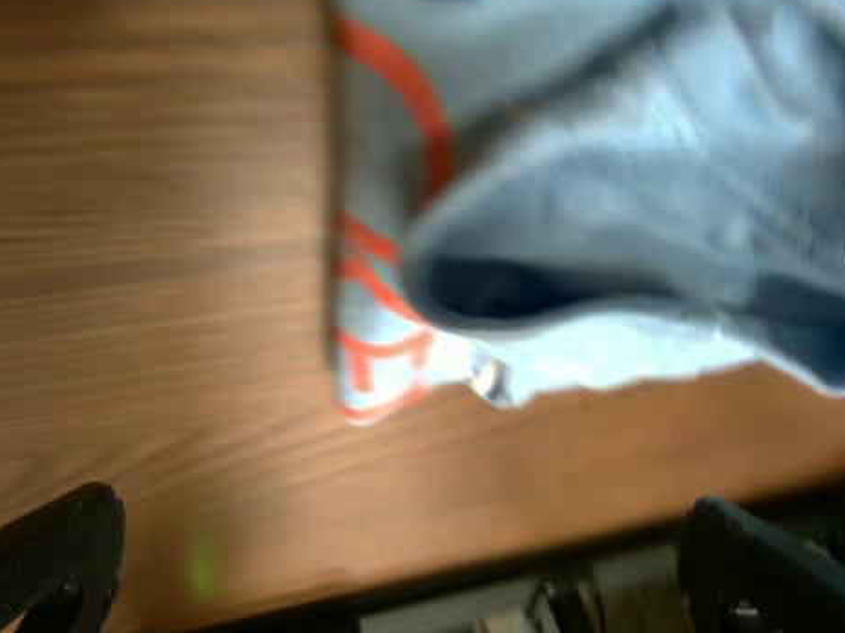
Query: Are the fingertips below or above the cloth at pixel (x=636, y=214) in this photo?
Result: Below
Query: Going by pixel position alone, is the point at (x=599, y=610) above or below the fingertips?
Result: Below
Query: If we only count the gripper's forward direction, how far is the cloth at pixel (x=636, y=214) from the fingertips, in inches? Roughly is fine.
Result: 3 inches
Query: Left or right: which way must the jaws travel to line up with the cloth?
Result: Right
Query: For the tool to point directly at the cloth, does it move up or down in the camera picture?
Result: Up
